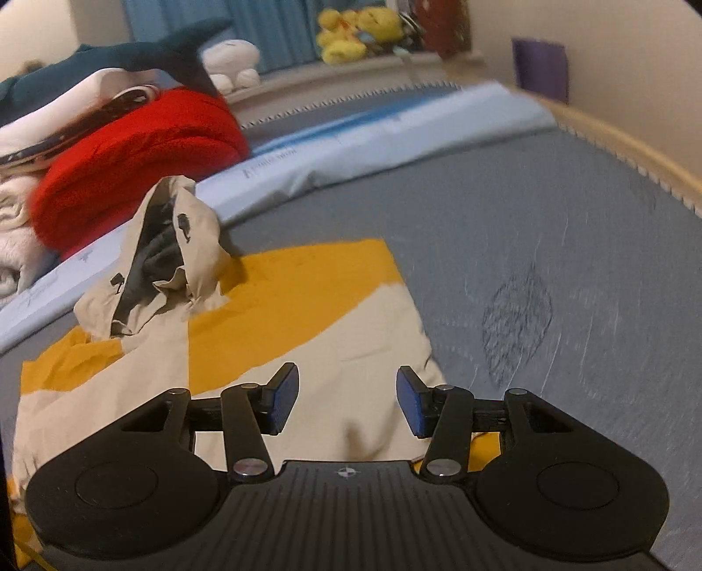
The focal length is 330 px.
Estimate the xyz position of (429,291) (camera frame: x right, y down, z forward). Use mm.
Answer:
(84, -3, 341)

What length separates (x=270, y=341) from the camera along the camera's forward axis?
1.026 ft

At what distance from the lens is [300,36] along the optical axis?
1.32m

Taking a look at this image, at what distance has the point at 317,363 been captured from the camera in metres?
0.29

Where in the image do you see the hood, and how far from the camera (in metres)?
(171, 259), 0.379 metres

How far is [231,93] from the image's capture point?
94.0 centimetres

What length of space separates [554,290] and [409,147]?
1.359 feet

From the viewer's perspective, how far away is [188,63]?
0.61 meters

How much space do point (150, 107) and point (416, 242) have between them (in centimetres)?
67.3

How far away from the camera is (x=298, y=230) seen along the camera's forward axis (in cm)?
47.2

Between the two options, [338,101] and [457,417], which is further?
[338,101]

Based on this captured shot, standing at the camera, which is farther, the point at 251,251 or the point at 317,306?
the point at 251,251

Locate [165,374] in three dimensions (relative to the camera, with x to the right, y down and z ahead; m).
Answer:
(-0.195, 0.085, 0.303)

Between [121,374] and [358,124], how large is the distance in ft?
2.35

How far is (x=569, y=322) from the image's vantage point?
10.82 inches

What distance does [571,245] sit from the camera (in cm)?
34.8

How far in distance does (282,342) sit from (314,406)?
0.08 meters

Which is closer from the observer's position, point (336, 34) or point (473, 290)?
point (473, 290)
